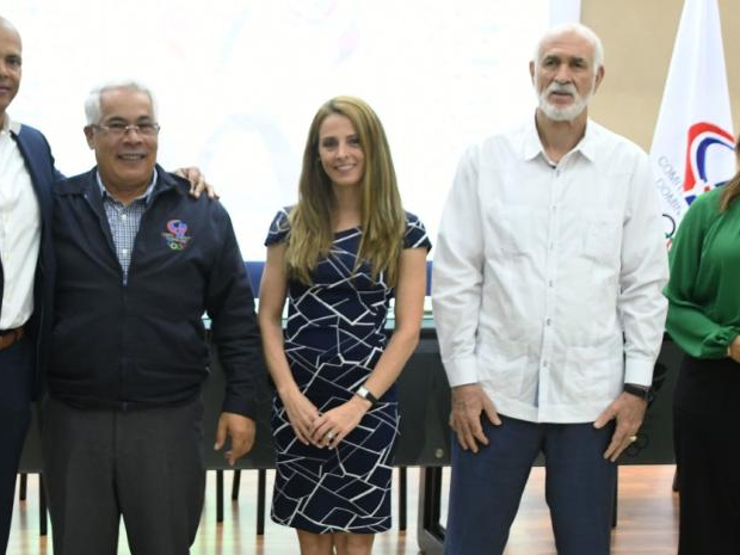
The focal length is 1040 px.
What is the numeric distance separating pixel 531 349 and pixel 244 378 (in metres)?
0.66

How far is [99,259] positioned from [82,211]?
12 centimetres

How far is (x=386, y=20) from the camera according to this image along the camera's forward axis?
581cm

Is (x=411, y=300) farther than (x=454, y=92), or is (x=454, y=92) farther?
(x=454, y=92)

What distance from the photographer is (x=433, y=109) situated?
5.90 meters

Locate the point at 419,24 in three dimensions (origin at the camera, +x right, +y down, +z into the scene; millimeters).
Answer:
(276, -1413, 5839)

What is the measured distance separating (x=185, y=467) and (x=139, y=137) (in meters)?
0.74

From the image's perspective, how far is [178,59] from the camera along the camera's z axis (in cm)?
558

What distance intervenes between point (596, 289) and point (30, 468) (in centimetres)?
167

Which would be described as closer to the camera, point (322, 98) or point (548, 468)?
point (548, 468)

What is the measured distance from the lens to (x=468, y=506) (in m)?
2.38

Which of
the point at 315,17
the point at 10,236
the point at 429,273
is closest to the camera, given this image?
the point at 10,236

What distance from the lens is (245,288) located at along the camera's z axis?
2423mm

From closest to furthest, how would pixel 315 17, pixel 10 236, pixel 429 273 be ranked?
1. pixel 10 236
2. pixel 429 273
3. pixel 315 17

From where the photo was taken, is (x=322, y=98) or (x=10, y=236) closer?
(x=10, y=236)

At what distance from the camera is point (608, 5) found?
615 cm

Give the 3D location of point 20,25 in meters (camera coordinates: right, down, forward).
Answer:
(-1.82, -1.31, 5.36)

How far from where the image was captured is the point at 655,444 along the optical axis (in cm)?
328

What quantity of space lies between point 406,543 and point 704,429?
1.53 metres

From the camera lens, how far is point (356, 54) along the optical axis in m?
5.79

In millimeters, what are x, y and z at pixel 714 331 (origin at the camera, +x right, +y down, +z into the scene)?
(823, 129, 2537)

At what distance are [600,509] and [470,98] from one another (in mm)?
3908

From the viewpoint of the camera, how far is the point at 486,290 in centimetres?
238
